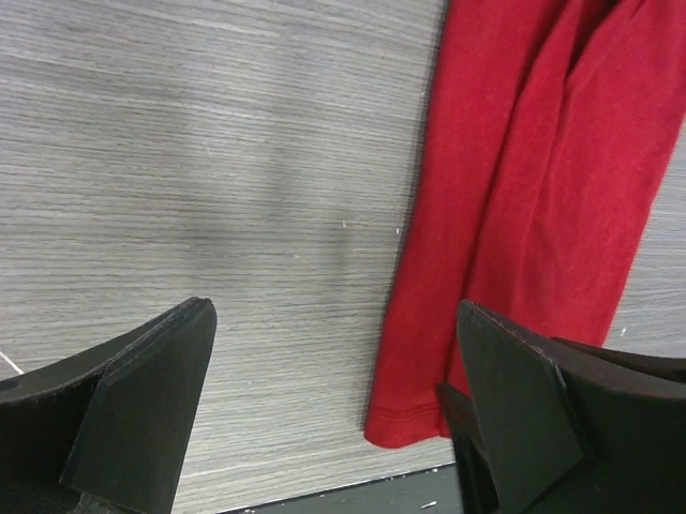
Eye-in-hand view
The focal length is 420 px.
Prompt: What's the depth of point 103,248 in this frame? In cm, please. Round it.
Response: 19

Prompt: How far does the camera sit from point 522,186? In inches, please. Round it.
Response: 11

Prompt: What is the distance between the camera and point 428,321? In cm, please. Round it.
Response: 26

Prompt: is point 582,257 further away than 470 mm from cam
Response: nope

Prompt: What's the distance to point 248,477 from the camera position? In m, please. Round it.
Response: 0.25

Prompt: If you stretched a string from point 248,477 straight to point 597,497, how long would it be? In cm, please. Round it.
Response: 22

